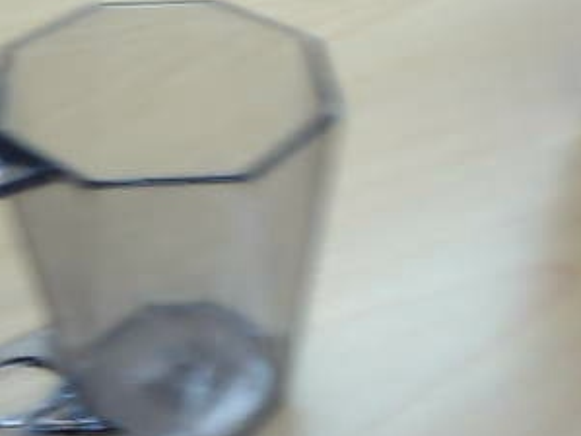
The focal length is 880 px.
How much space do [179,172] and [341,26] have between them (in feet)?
0.702

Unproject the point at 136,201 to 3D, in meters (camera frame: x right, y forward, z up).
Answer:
(-0.030, 0.170, 0.003)

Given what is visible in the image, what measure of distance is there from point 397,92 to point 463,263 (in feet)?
0.355

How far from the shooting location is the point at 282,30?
0.212 metres

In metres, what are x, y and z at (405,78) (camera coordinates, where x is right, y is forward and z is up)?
(0.051, 0.396, 0.063)

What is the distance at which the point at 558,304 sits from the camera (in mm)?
294

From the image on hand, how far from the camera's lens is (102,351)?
20.9cm

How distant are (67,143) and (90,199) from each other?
0.180 ft

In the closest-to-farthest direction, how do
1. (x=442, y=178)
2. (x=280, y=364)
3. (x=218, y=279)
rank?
(x=218, y=279)
(x=280, y=364)
(x=442, y=178)

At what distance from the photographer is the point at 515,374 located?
27.1cm

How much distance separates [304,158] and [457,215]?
15.6 centimetres

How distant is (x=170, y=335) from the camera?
0.666 ft

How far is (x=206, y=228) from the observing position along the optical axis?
7.03 inches

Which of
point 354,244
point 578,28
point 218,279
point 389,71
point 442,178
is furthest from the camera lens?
point 578,28

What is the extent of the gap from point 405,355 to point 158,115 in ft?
0.350

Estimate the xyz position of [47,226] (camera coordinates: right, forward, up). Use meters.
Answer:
(-0.051, 0.182, -0.002)

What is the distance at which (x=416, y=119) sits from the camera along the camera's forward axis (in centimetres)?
37.2

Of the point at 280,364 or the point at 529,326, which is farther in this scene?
the point at 529,326

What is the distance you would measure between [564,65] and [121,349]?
0.922 feet

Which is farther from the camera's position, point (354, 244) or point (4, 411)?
point (354, 244)

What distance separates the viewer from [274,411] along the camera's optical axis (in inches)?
9.83

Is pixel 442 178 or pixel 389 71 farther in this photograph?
pixel 389 71

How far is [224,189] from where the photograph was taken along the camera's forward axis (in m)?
0.171
